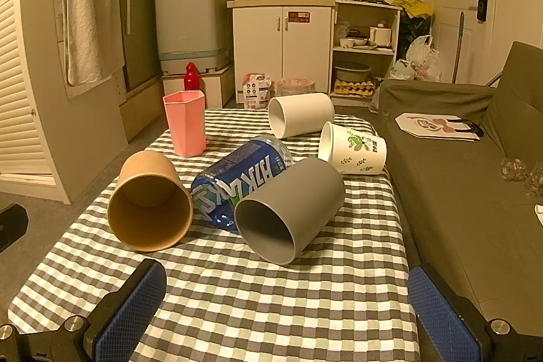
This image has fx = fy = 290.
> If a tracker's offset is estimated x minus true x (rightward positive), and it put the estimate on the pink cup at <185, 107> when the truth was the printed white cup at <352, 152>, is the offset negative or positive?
negative
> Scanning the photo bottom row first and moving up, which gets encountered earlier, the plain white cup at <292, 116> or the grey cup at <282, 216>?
the grey cup
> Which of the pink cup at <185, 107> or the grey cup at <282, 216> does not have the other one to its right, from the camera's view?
the grey cup
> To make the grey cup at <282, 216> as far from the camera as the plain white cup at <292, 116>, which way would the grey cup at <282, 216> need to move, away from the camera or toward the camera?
away from the camera
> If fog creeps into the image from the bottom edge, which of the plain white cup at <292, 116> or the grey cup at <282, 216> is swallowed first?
the grey cup
